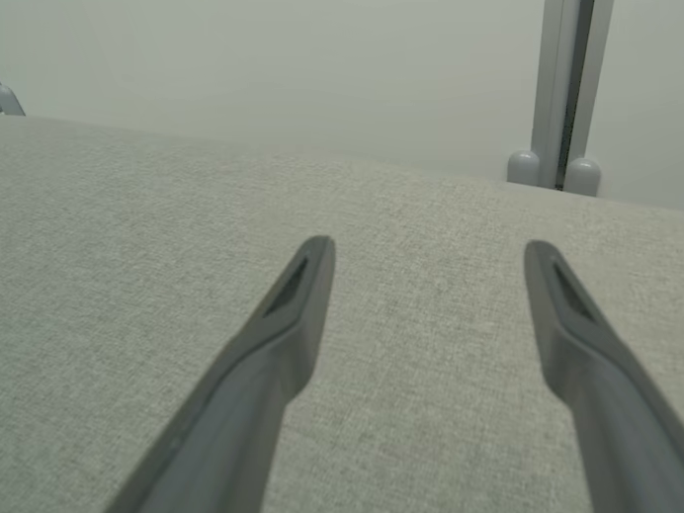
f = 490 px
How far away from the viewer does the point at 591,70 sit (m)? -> about 0.448 m
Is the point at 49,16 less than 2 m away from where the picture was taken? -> yes
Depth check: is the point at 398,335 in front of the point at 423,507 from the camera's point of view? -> no
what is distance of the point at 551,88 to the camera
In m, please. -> about 0.482 m
